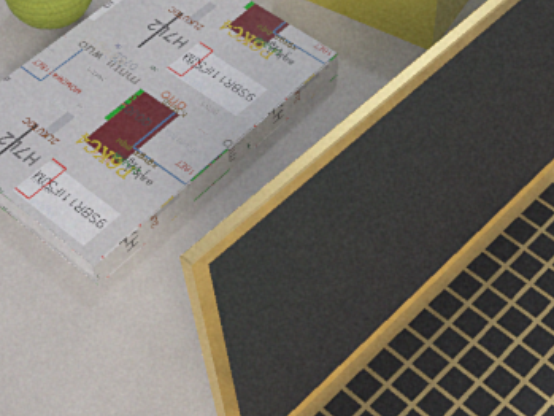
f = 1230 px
[request] The book near <134, 113> is how far from the camera?
[reply] The depth is 841 millimetres.
[request] The laptop near <486, 340> is how far from the camera?
[reply] The depth is 741 millimetres.
[request] The spot at <391, 386> is how far from the camera?
[reply] The depth is 725 millimetres.
[request] The spot at <216, 92> is how far from the camera?
[reply] The depth is 851 millimetres.
[request] The spot at <250, 134> is how far from the camera?
[reply] The depth is 833 millimetres.
[request] The spot at <121, 286> is how far from the camera?
[reply] The depth is 784 millimetres.
[request] How much distance separates the camera from the spot at <361, 165>?
[reply] It's 623 millimetres away.
